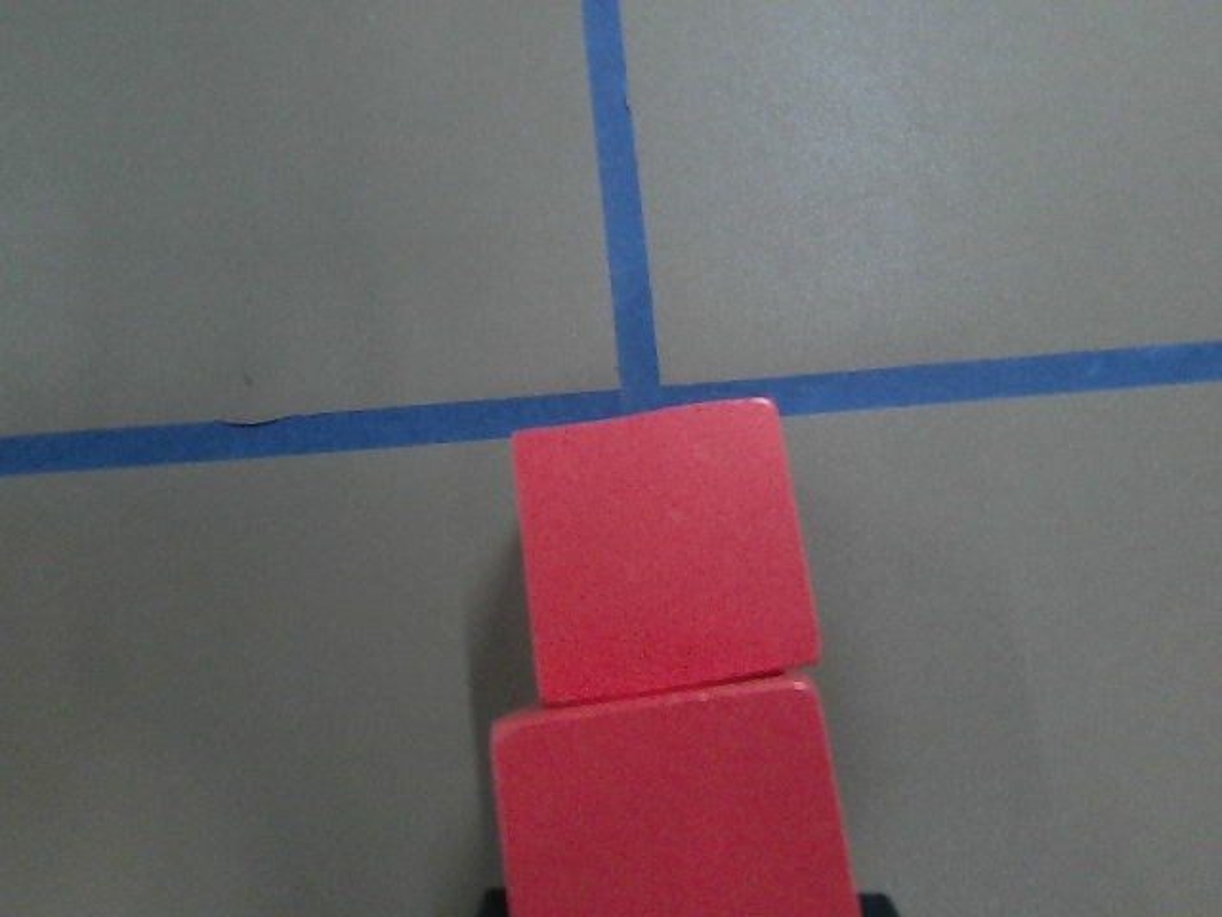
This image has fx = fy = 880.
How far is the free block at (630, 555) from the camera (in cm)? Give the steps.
Physical size ≈ 5.0 cm
Edge pixels: (525, 572), (801, 529)
Size in the image = √((801 − 525)² + (572 − 529)²) = 279 px
Distance = focal length × physical size / size in the image = 880 × 5.0 / 279 = 15.8 cm
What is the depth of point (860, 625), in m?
0.20
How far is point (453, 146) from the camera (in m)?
0.23
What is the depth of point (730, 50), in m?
0.23
